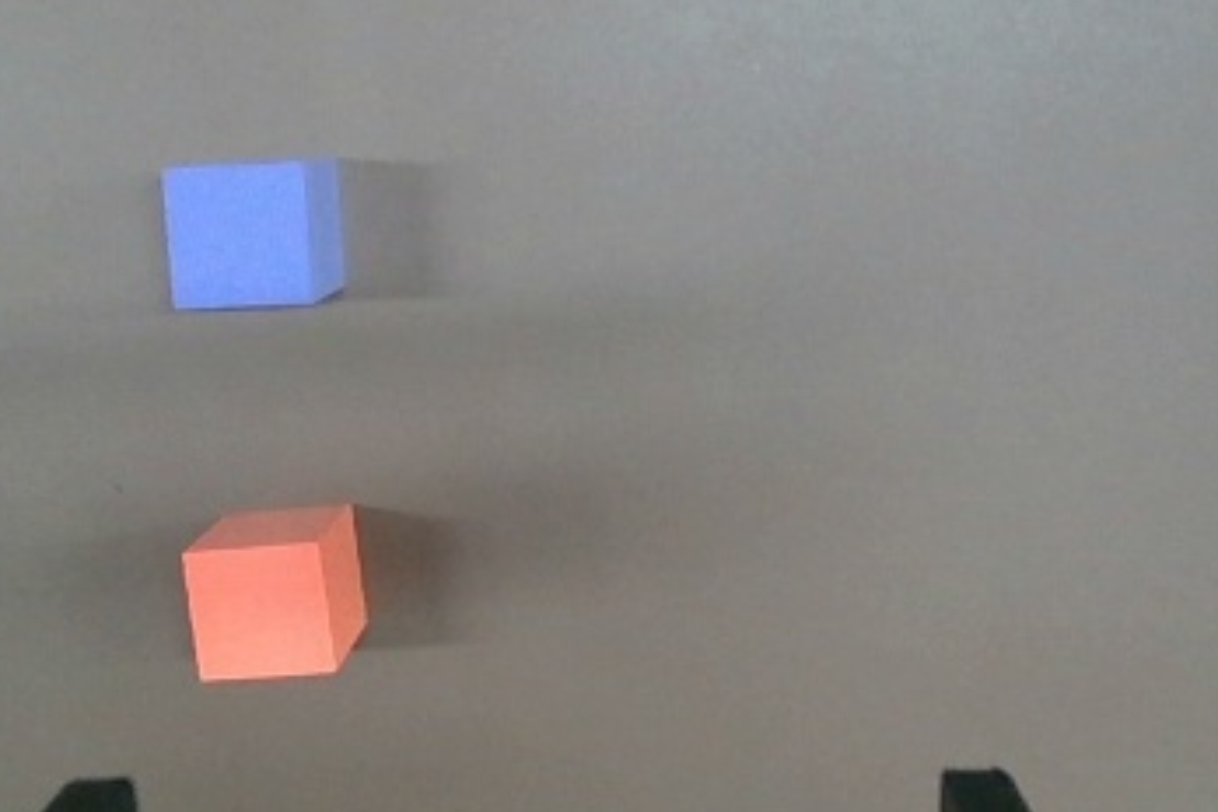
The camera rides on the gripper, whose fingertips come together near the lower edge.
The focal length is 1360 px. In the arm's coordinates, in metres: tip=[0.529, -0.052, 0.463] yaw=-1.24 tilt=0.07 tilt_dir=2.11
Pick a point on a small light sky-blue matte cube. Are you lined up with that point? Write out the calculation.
Small light sky-blue matte cube: pixel (253, 229)
Where the gripper would land: (663, 301)
Offset right in the image ≈ -0.167 m
Offset up in the image ≈ 0.040 m
Image right, in the arm's axes = (cos(yaw), sin(yaw)) = (cos(-1.24), sin(-1.24)) = (0.325, -0.946)
Image up, in the arm's axes = (-sin(yaw), cos(yaw)) = (0.946, 0.325)
Move = offset right * image right + offset up * image up = -0.167 * (0.325, -0.946) + 0.040 * (0.946, 0.325) = (-0.016, 0.171) m
Goal = tip + move = (0.529, -0.052) + (-0.016, 0.171) = (0.513, 0.119) m
Length of the move = sqrt((-0.016)^2 + 0.171^2) = 0.172 m
Lined up (within 0.02 m)? 0.172 >= 0.02, so no
